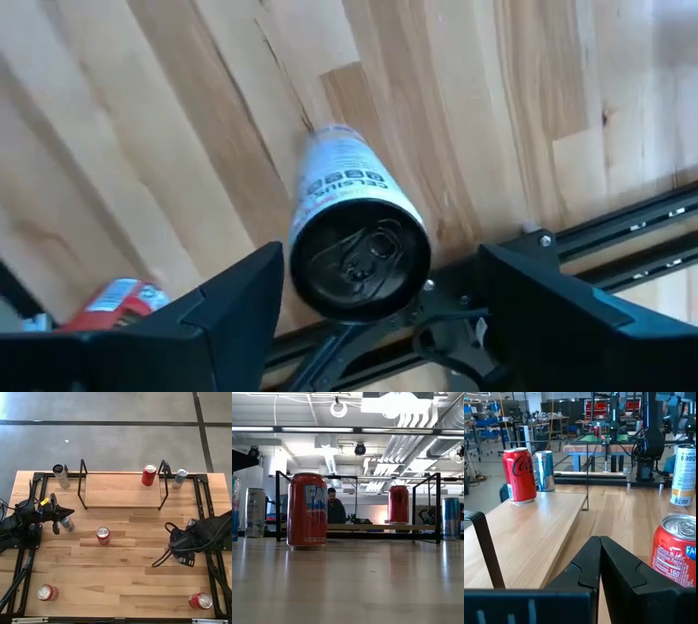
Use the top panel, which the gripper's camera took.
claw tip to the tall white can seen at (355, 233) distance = 2.6 cm
